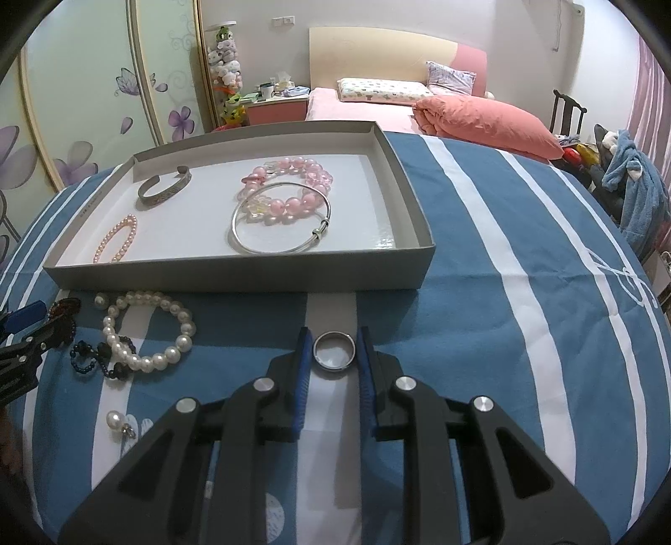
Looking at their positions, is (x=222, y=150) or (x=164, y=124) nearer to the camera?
(x=222, y=150)

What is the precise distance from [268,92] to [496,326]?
79.93 inches

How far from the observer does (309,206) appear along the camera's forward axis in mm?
187

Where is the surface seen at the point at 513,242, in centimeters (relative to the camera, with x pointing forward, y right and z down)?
(17.6, 14.9, -2.6)

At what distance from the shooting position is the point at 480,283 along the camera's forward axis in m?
0.150

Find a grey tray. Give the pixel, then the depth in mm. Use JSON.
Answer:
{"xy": [235, 275], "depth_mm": 128}

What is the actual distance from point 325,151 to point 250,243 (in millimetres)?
152

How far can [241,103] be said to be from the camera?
154.1 cm

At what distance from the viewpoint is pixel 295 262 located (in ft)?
0.399

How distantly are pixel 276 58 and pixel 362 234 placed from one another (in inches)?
84.92

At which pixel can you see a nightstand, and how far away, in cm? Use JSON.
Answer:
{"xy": [277, 107], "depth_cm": 153.2}

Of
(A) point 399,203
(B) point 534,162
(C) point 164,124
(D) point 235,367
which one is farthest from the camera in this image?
(C) point 164,124

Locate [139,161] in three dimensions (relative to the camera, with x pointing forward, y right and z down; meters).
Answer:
(0.251, -0.264, -0.153)

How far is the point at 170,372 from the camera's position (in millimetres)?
113

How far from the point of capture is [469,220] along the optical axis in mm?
191

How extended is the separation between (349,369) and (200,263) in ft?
0.300

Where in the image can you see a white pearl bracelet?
[147,331]

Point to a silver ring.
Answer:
[334,356]

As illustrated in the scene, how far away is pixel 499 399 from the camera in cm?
10.2

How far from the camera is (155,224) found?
191mm

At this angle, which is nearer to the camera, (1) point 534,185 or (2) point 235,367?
(2) point 235,367

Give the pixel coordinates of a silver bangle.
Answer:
(280,227)
